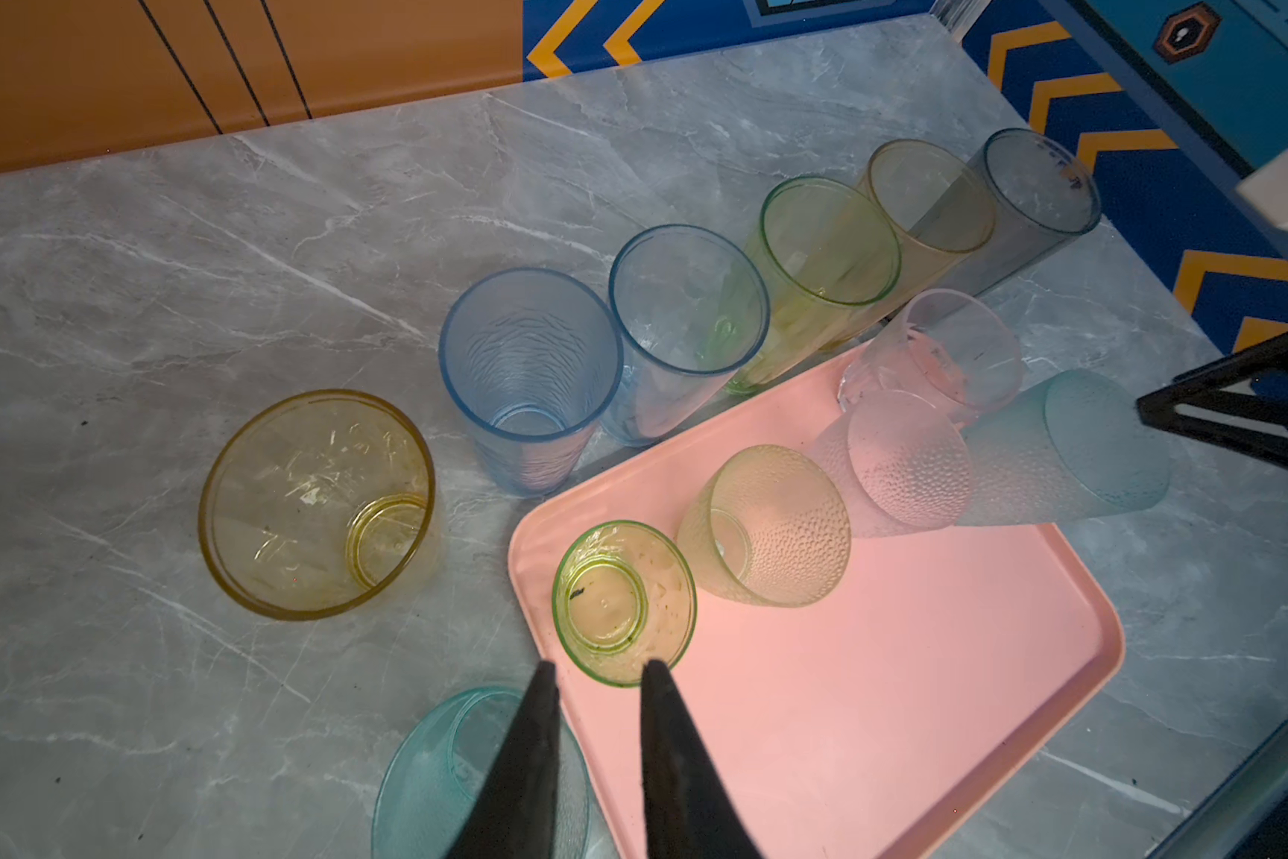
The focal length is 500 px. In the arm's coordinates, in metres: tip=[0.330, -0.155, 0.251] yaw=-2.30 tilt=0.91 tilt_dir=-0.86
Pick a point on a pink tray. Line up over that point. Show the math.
Pink tray: pixel (870, 706)
Going straight down, the gripper lands at: (543, 660)
Gap right in the image ≈ 0.212 m
Gap up in the image ≈ -0.026 m
Image right, in the arm's axes = (cos(yaw), sin(yaw)) = (cos(-2.30), sin(-2.30)) = (-0.666, -0.746)
Image up, in the arm's axes = (-sin(yaw), cos(yaw)) = (0.746, -0.666)
Move = gap right × image right + gap up × image up = 0.212 × (-0.666, -0.746) + (-0.026) × (0.746, -0.666) = (-0.161, -0.141) m
New position = tip + move = (0.330, -0.155) + (-0.161, -0.141) = (0.169, -0.296) m
Length of the move = √((-0.161)² + (-0.141)²) = 0.214 m
Lined up before moving (within 0.02 m)? 0.214 ≥ 0.02, so no
